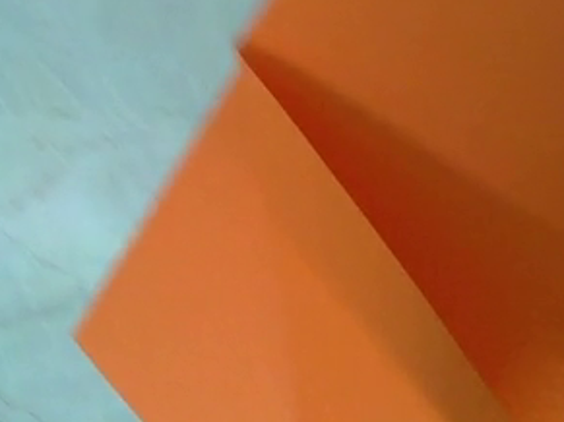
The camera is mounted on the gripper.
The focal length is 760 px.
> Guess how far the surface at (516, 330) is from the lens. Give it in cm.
Approximately 12.4 centimeters.
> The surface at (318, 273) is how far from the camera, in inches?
Estimated at 5.6 inches.
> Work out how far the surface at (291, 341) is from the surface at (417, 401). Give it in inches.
Just about 1.1 inches.
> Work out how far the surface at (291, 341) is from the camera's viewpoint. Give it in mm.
Roughly 148 millimeters from the viewpoint.
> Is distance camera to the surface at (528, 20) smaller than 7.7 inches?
Yes
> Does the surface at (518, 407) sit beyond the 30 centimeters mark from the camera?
No
